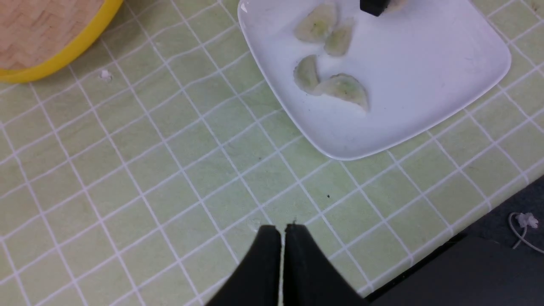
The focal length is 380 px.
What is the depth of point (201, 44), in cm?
44.8
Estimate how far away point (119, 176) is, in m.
0.408
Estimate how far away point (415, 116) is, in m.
0.406
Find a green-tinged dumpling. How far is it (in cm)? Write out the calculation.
Position in the image: (342, 87)
Edges: (323, 81), (367, 97)
Size in pixels = √((367 - 323)² + (97 - 81)²) = 47 px
True size ≈ 4.8 cm
Distance = focal length · true size / size in pixels = 380 · 4.8 / 47 = 38.8 cm
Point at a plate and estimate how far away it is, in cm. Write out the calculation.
Position in the image: (427, 58)
Edges: (266, 80), (500, 80)
Size in pixels = 500 - 266 = 234 px
True size ≈ 24.0 cm
Distance = focal length · true size / size in pixels = 380 · 24.0 / 234 = 39.0 cm
